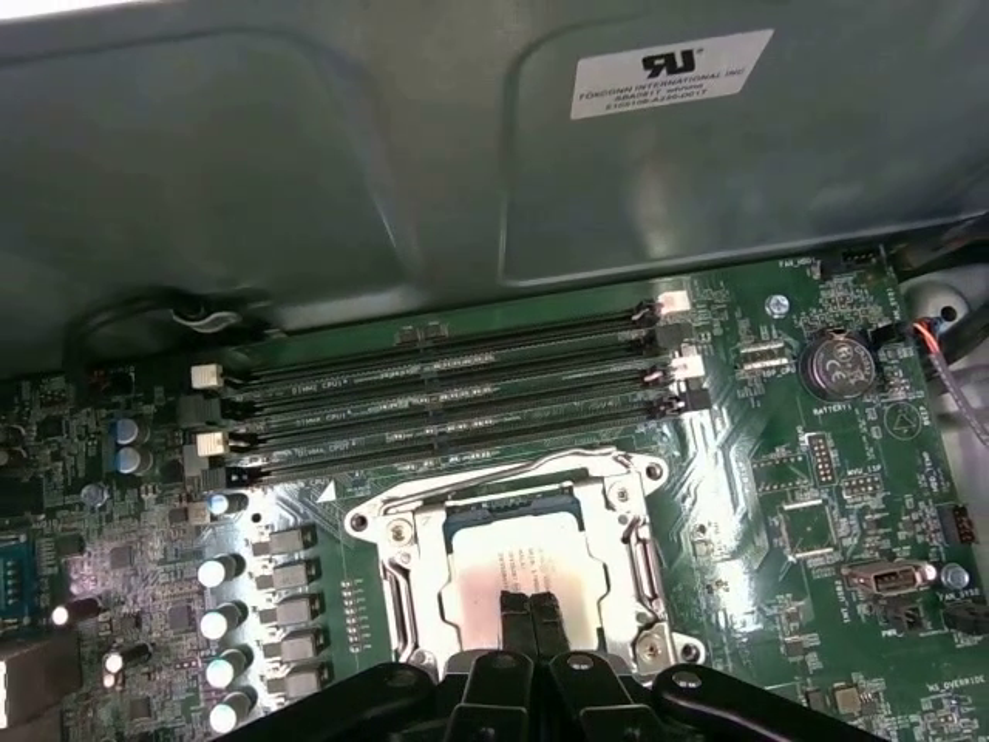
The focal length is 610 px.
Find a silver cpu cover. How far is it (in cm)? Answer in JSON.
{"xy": [553, 524], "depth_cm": 18.4}
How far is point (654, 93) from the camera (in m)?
0.105
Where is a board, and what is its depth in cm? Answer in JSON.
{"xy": [798, 486], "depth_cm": 19.5}
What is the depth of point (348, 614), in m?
0.187
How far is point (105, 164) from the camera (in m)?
0.103
